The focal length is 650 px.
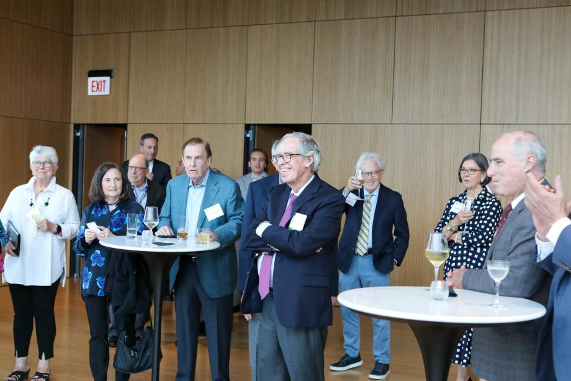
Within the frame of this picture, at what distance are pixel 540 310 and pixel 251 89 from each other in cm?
632

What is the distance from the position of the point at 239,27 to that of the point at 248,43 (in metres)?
0.26

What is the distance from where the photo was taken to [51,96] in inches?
357

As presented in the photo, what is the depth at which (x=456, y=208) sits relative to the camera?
470cm

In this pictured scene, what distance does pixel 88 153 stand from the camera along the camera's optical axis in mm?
9391

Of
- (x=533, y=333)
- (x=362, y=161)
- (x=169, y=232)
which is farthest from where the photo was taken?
(x=362, y=161)

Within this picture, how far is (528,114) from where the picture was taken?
693cm

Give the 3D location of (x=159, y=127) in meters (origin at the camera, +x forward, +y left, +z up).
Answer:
(8.82, 1.71, 0.85)

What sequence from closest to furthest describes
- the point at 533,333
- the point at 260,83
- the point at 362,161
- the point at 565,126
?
the point at 533,333 < the point at 362,161 < the point at 565,126 < the point at 260,83

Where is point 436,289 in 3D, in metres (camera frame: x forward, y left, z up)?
(2.43, -0.56, -0.37)

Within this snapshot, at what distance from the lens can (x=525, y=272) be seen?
2.49m

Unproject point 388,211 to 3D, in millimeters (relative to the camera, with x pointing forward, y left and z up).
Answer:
(5105, -813, -166)

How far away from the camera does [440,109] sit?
287 inches

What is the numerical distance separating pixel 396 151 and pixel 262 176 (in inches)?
63.9

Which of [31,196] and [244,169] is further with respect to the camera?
[244,169]

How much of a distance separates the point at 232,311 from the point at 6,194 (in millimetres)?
5354

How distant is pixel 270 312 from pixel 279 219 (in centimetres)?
47

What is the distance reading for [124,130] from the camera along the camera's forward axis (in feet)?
32.6

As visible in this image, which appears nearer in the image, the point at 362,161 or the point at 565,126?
the point at 362,161

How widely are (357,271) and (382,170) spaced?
833mm

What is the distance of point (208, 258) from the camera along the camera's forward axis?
411cm

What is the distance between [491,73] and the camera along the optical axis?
23.2 ft

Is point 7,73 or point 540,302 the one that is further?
point 7,73
